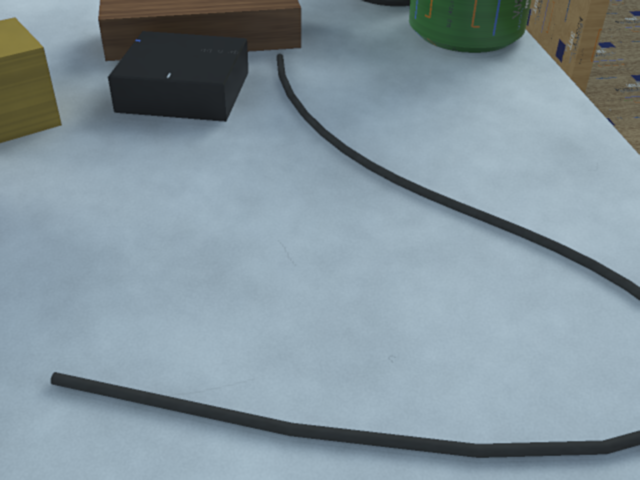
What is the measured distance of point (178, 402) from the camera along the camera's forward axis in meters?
0.24

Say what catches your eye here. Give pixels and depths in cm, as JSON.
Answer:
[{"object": "box", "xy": [180, 76], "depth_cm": 37.6}]

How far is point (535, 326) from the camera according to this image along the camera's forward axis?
0.898 feet

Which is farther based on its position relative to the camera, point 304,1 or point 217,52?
point 304,1

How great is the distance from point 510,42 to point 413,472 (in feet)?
1.01

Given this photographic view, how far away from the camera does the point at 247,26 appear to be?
439 millimetres

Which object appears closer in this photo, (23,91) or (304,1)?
(23,91)

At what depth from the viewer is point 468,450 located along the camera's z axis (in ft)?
0.74

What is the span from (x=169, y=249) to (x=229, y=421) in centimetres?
9.3

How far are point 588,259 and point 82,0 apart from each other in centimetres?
38.3

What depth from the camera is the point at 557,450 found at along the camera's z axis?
228 mm

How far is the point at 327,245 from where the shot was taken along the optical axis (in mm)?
308

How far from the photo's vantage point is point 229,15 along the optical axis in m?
0.43

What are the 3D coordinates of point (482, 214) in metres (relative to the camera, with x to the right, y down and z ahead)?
(0.070, -0.011, 0.320)

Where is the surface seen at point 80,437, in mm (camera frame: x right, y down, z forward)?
(-75, 62, 233)

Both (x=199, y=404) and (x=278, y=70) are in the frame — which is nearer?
(x=199, y=404)

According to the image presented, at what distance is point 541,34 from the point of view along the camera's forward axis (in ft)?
7.16

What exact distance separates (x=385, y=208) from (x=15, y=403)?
0.17 meters
